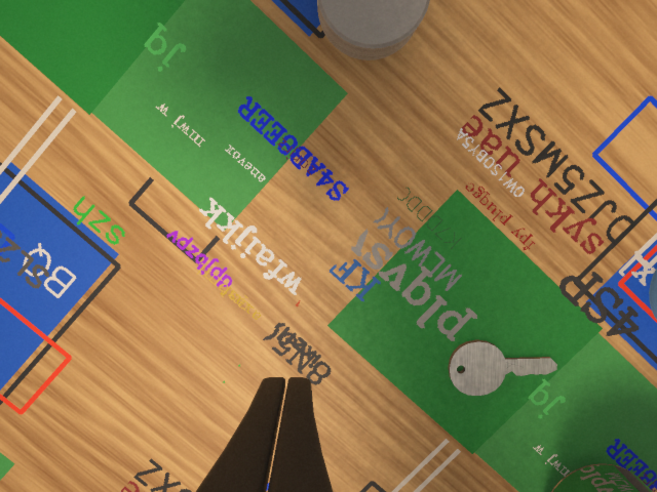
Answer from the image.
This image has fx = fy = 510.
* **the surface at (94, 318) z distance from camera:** 9.5in
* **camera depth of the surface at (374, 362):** 9.6in
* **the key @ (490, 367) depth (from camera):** 9.5in
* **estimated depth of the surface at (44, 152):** 9.0in
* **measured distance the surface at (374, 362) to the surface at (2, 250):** 7.1in
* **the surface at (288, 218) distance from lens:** 9.2in
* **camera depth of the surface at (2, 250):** 9.3in
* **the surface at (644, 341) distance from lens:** 9.6in
